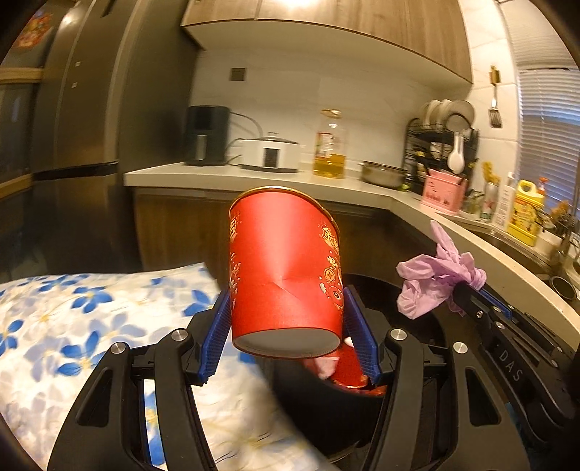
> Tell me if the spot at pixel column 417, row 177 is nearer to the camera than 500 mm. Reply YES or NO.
NO
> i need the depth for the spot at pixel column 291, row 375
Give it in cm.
19.9 cm
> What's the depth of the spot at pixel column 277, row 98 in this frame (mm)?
1083 mm
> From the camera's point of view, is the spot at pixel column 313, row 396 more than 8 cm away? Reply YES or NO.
YES
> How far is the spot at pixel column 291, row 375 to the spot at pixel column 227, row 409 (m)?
0.086 m
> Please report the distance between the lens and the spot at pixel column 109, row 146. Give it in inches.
21.1 in
